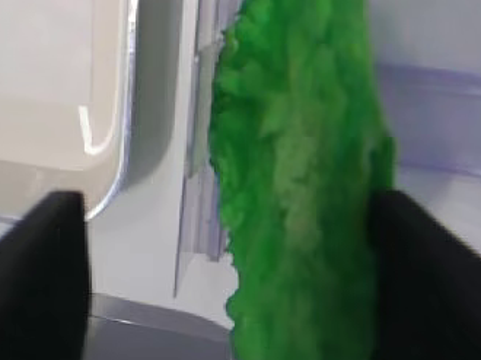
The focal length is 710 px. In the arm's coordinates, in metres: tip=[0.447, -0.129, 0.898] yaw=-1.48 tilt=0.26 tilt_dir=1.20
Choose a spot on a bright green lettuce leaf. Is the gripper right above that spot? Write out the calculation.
Bright green lettuce leaf: at (305, 328)
Going straight down, the gripper lands at: (304, 78)
Error right in the image ≈ 0.014 m
Error up in the image ≈ -0.017 m
Image right, in the arm's axes = (cos(yaw), sin(yaw)) = (cos(-1.48), sin(-1.48)) = (0.091, -0.996)
Image up, in the arm's axes = (-sin(yaw), cos(yaw)) = (0.996, 0.091)
Move = error right · image right + error up · image up = 0.014 · (0.091, -0.996) + (-0.017) · (0.996, 0.091) = (-0.016, -0.015) m
New position = tip + move = (0.447, -0.129) + (-0.016, -0.015) = (0.431, -0.144) m
Length of the move = √((-0.016)² + (-0.015)²) = 0.022 m
Lined up (within 0.02 m)? 0.022 ≥ 0.02, so no
